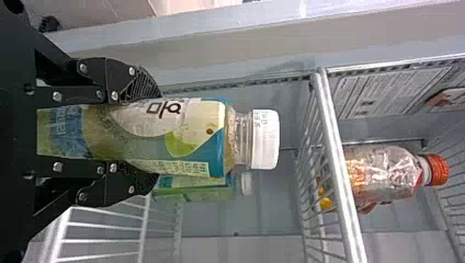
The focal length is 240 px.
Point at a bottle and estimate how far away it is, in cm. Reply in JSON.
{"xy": [177, 136], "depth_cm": 14.3}
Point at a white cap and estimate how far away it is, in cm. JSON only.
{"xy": [265, 145], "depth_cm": 14.7}
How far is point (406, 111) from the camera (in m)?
0.416
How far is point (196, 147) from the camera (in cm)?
14.2
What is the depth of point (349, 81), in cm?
33.3
